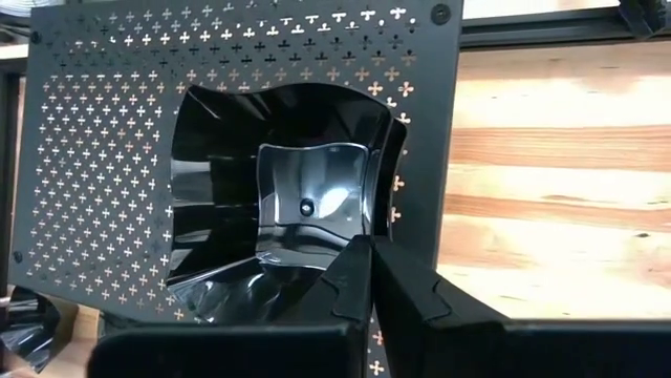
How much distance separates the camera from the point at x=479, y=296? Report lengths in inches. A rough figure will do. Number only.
11
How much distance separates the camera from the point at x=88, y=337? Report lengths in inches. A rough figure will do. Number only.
17
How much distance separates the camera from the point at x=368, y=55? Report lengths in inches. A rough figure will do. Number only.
7
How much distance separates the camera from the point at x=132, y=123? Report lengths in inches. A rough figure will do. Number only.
9
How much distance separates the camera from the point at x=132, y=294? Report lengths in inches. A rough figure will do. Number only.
9
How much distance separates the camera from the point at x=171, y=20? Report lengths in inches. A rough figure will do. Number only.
9
